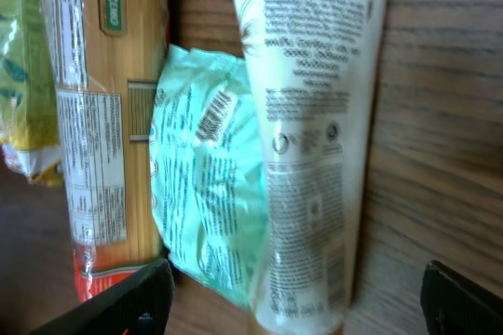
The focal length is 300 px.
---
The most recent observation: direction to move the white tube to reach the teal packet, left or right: left
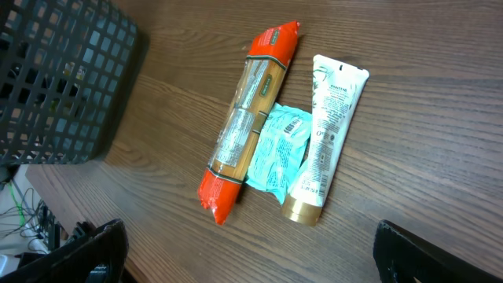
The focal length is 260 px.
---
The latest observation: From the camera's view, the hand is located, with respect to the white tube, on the left.
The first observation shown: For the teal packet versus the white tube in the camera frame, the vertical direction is down.
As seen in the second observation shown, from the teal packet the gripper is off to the left.
